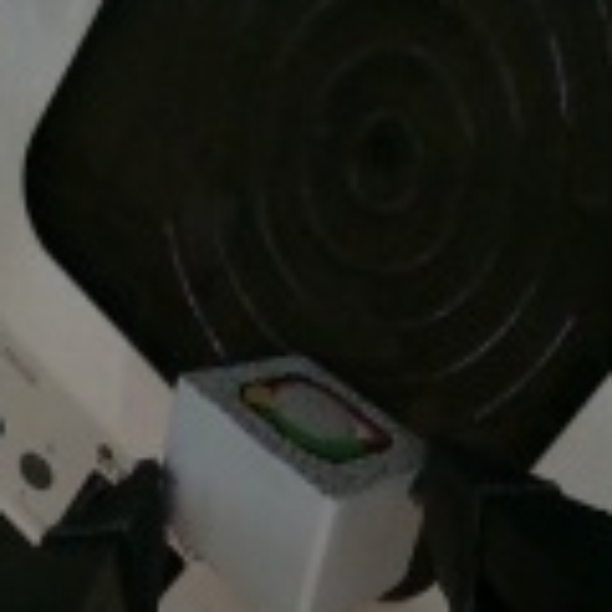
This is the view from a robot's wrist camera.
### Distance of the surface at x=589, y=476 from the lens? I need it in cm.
19.4 centimetres

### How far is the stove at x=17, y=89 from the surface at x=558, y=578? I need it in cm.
14.9 centimetres

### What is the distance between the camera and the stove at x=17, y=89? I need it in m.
0.188 metres

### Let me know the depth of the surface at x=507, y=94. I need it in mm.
183 millimetres

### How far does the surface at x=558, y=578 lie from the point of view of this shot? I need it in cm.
9.5 centimetres

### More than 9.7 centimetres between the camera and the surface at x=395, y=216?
Yes

